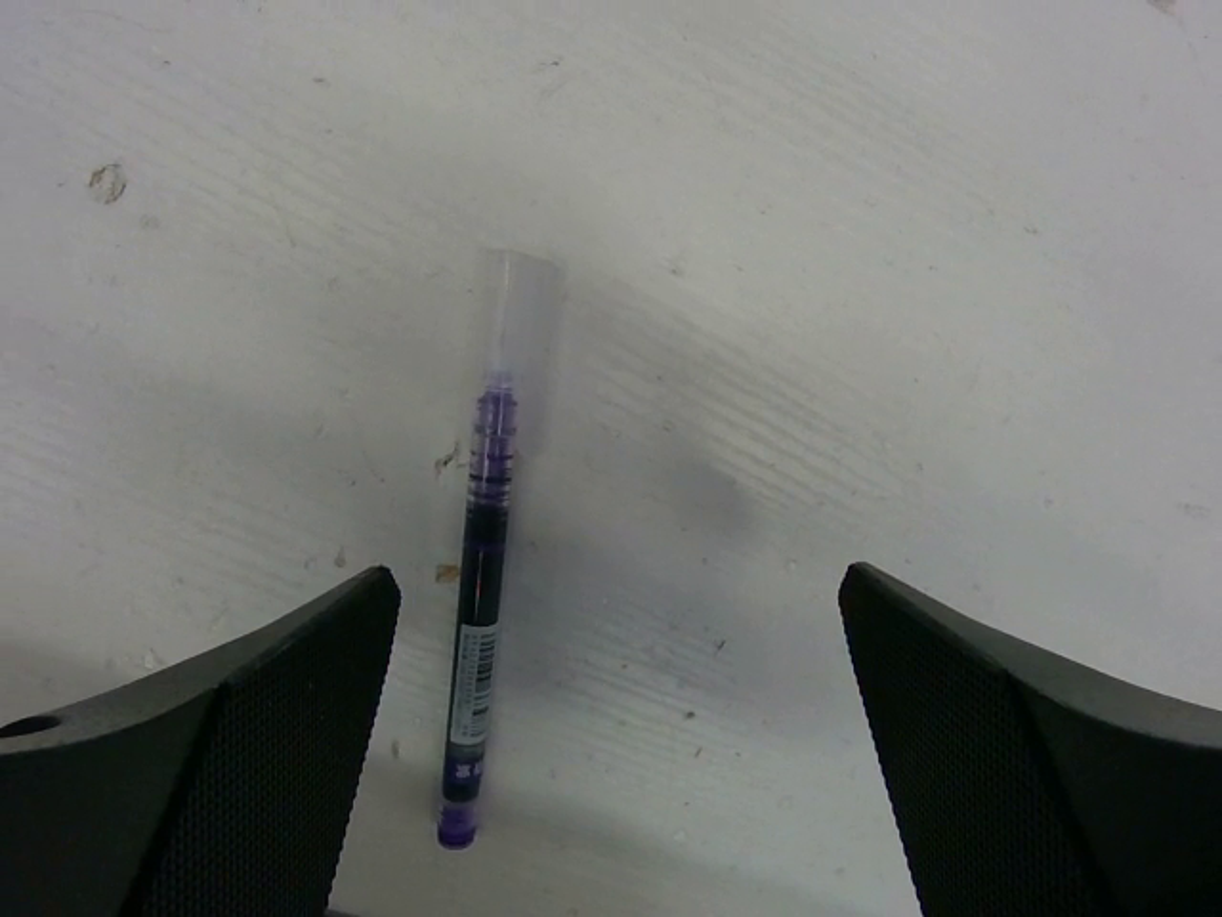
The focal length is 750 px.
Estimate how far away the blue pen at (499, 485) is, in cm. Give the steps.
Actual span ~ 14.2 cm
Edges: (458, 848), (525, 256)
Span in pixels = sqrt((525 - 458)**2 + (848 - 256)**2) = 596 px
Depth = focal length * actual span / span in pixels = 750 * 14.2 / 596 = 17.9 cm
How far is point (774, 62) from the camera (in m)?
0.16
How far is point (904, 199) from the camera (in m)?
0.17
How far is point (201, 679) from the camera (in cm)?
8.7
